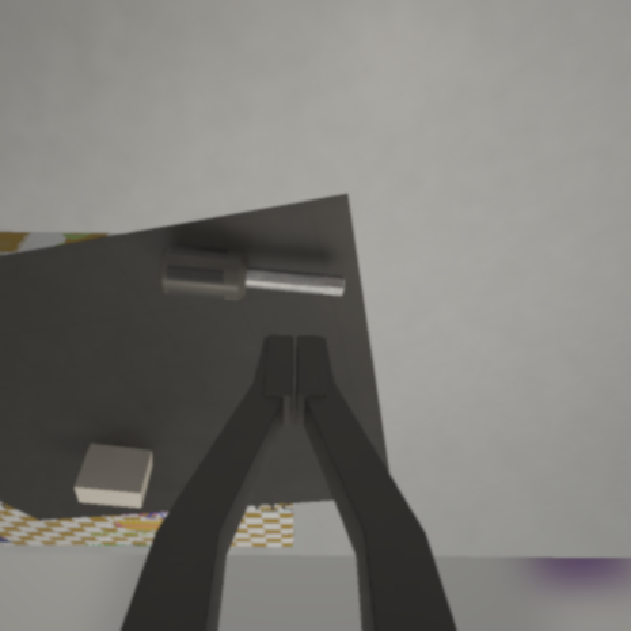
How far must the jaws travel forward to reach the level of the block?
It's 6.4 cm.
How far must the jaws travel forward to reach the level of the surface at (311, 329)?
It's 7.8 cm.
How far must the jaws travel forward to reach the level of the surface at (101, 436)?
It's 8.7 cm.
Is the block found on the right side of the jaws from the camera's view?
no
Can you confirm the jaws are lined up with the surface at (311, 329) to within 3 cm?
no
how much left or right till im lined up with the surface at (101, 436)
Probably 16.8 cm left.
